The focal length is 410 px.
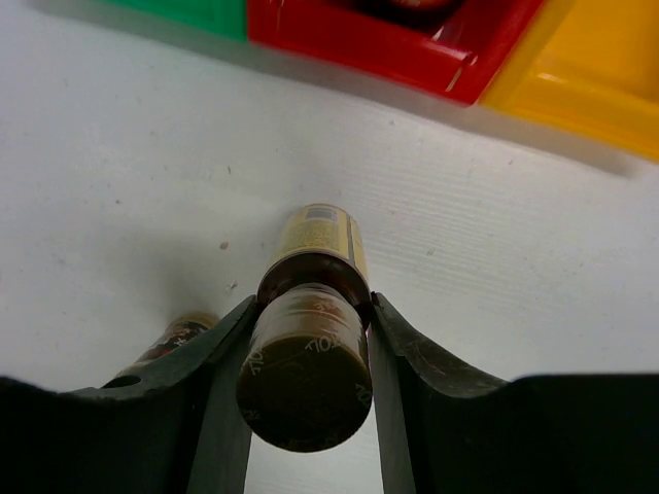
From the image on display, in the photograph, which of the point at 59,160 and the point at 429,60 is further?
the point at 59,160

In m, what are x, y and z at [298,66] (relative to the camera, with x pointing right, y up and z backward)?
(-0.019, 0.105, -0.232)

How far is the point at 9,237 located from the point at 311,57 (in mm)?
221

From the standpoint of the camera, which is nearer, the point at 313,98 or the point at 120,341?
the point at 313,98

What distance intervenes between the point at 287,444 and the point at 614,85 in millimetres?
261

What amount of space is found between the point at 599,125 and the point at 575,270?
0.095 meters

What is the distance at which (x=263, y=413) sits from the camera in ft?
0.287

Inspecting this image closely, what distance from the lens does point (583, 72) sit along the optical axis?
0.747 ft

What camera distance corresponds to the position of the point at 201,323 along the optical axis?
0.837 ft

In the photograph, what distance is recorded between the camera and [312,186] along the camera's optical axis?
0.247 m

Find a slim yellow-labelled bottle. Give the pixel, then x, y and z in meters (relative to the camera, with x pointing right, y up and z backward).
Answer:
(314, 247), at (-0.005, 0.001, -0.131)

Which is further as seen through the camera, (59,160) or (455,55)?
(59,160)

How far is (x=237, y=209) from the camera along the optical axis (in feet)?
0.822

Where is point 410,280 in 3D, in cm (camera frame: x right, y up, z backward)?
(5.0, -1.9, -25.9)

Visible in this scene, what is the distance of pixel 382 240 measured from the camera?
0.831ft

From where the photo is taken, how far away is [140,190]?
9.79 inches

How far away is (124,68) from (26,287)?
0.155m

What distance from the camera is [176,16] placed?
7.90 inches

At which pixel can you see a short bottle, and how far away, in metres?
(170, 340), 0.229 metres
